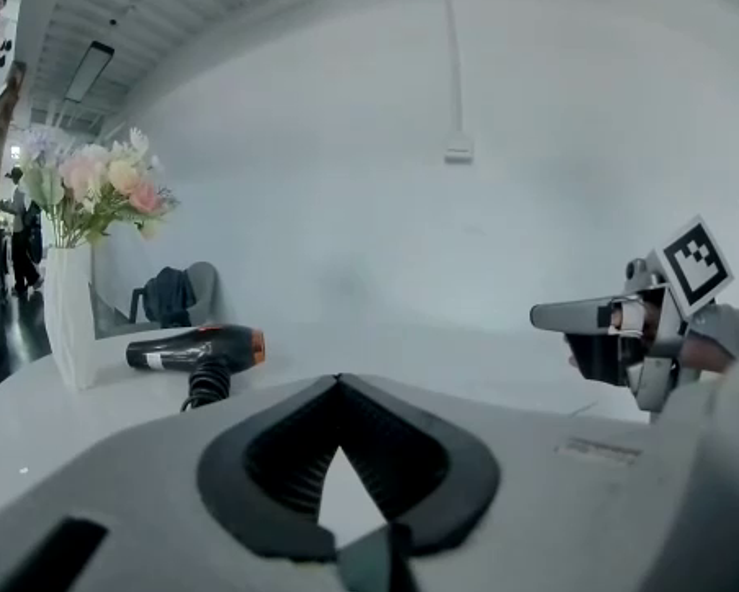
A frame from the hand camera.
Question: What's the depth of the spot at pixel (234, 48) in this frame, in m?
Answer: 0.888 m

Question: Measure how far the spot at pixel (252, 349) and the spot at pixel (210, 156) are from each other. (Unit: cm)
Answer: 130.3 cm

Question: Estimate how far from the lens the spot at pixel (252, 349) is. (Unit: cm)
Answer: 36.1 cm

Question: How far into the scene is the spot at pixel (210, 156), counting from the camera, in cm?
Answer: 105.3 cm

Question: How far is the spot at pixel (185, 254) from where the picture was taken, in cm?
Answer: 122.4 cm

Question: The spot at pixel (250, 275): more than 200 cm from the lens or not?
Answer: No

